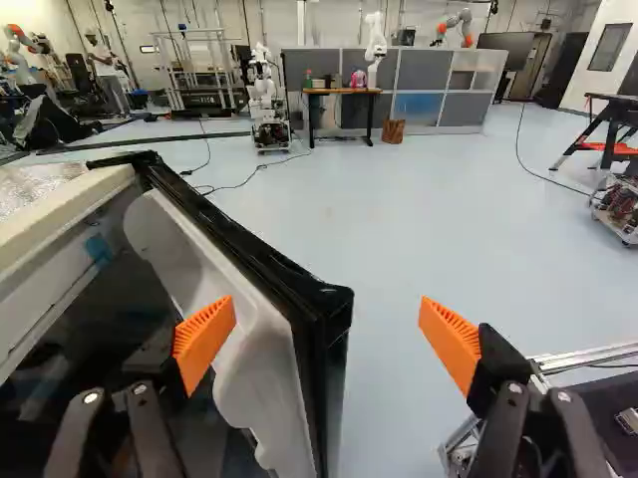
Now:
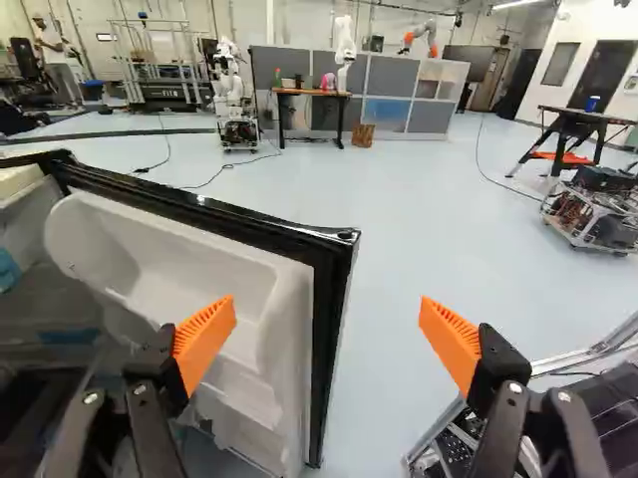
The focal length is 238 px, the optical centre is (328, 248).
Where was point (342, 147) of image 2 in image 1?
[371, 145]
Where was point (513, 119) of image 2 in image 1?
[557, 108]
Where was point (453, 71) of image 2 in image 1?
[489, 60]
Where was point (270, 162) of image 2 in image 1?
[301, 162]
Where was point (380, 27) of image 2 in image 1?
[411, 19]
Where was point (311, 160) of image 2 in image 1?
[341, 159]
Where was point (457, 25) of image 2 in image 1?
[492, 12]
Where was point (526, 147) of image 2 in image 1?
[572, 138]
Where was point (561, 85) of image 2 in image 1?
[611, 70]
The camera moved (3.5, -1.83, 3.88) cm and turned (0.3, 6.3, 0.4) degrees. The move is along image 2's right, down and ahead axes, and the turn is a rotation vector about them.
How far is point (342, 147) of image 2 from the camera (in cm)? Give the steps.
Match in image 1: (371, 145)
Lens distortion: small
With the camera's turn undone = (371, 145) rotated by (-0.3, -6.3, -0.4) degrees = (344, 148)
Disparity in x = 344 − 342 = 2 px, too small to triangulate
Estimated depth ≈ 363.5 cm
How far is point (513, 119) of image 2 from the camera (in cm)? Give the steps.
Match in image 1: (557, 108)
Lens distortion: too large to triangulate
Estimated depth ≈ 706.7 cm
